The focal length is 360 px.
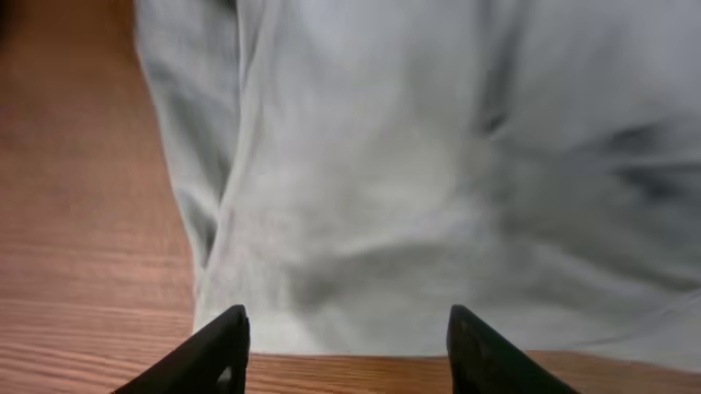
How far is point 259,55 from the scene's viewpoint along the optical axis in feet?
0.415

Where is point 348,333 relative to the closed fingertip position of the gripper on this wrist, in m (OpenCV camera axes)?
(0.000, 0.028, 0.068)

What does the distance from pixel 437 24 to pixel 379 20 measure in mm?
20

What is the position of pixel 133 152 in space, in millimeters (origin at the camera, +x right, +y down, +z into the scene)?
(-85, -18, 137)

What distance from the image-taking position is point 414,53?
127mm

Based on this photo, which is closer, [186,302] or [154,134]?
[154,134]

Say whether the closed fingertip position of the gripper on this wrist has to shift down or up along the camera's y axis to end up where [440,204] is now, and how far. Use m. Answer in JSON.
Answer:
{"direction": "up", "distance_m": 0.031}

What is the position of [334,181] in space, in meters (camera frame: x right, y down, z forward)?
(-0.006, -0.007, 0.141)

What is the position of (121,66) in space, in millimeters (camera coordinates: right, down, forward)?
(-83, -48, 127)

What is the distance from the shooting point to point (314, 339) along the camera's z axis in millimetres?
164

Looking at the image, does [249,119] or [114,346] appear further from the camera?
[114,346]

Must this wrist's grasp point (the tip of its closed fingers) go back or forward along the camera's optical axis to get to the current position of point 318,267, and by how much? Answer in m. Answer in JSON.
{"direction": "forward", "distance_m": 0.057}

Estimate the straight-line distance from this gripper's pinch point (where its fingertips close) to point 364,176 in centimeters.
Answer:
6.2

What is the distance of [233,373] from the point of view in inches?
3.33

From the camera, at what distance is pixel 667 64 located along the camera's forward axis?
0.128 metres

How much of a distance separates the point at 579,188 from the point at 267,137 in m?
0.126

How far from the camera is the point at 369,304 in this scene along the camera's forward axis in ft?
0.519

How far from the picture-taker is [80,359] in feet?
0.548

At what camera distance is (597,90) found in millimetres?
131

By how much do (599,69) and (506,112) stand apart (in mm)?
36

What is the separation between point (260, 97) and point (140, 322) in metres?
0.116

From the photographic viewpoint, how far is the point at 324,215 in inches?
5.71

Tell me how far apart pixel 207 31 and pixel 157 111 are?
0.115 ft

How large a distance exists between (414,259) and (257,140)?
0.264 feet

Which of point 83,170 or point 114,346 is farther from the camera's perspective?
point 114,346
